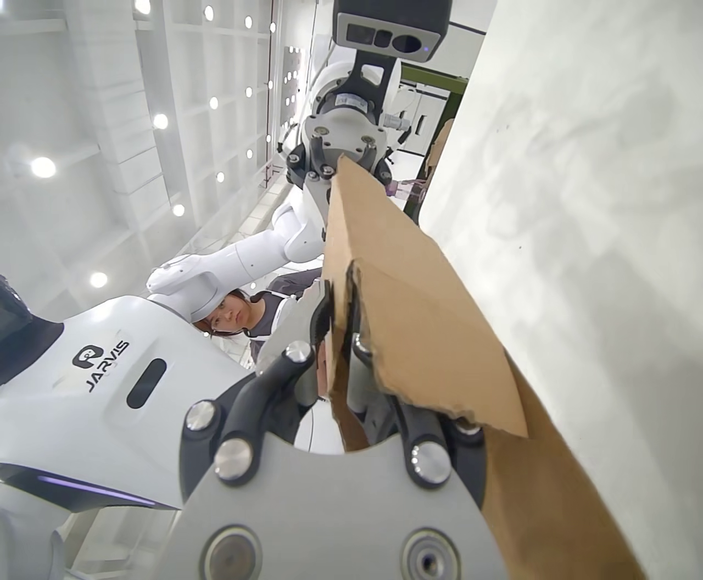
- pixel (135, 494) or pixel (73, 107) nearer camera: pixel (135, 494)
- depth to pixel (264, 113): 6.73 meters
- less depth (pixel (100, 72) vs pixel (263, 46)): pixel (100, 72)
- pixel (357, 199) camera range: 0.12 meters
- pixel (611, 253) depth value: 0.16 meters
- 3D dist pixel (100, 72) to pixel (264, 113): 4.05 meters
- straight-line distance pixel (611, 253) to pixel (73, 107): 5.20 meters
